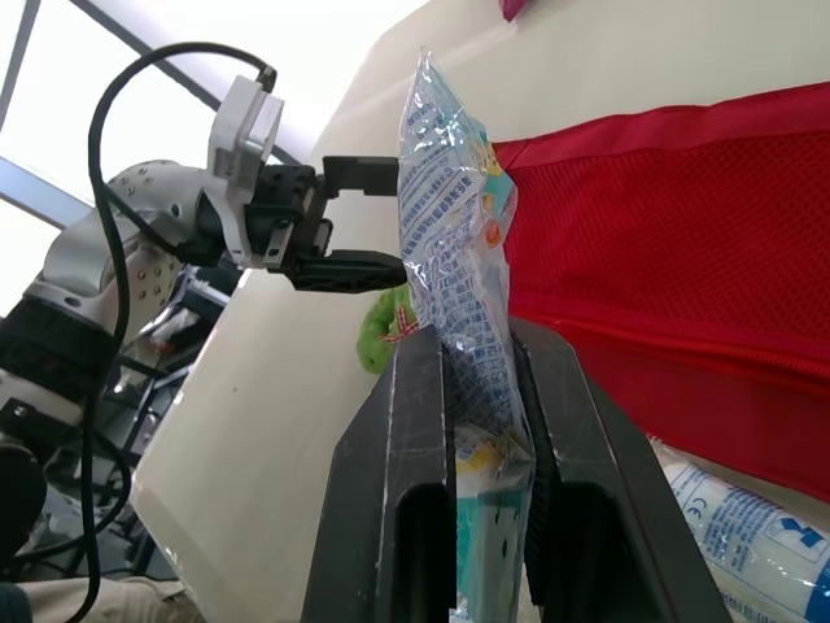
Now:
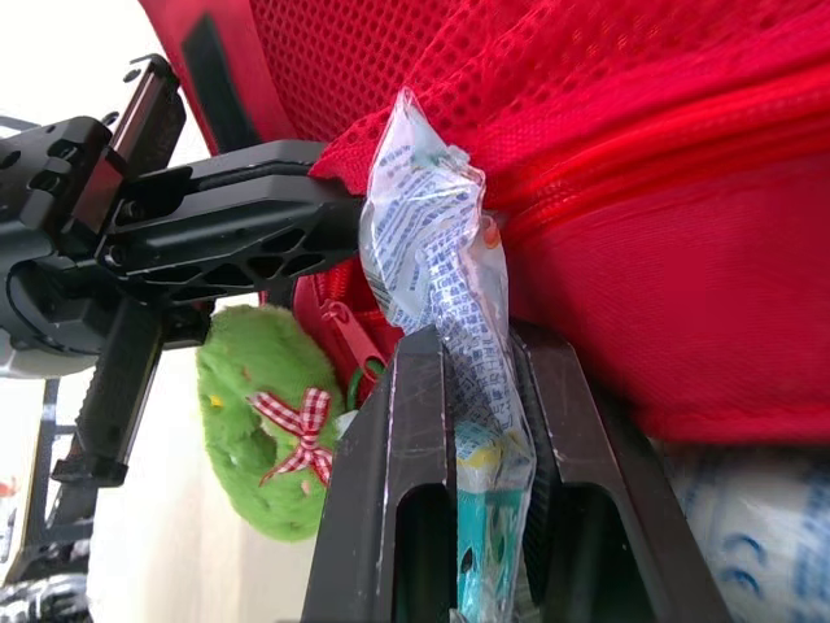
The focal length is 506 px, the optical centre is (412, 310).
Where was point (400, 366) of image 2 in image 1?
on the gripper
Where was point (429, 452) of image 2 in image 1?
on the gripper
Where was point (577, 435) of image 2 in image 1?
on the gripper
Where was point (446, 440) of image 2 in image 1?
on the gripper
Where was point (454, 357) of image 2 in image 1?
on the gripper
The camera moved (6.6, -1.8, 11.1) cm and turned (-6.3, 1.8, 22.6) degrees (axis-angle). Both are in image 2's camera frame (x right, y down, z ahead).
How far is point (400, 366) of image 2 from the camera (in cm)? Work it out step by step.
Match in image 1: it moves with the camera, so can't triangulate
Depth ≈ 7.2 cm
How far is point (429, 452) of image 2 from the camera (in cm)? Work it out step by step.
Match in image 1: it moves with the camera, so can't triangulate
Depth ≈ 6.0 cm
